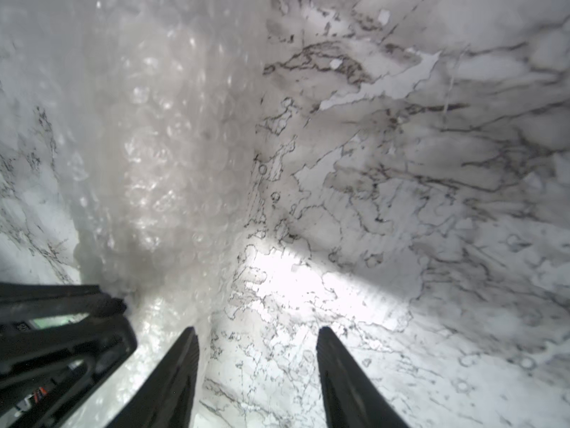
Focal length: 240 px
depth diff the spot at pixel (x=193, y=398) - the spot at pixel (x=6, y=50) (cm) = -10
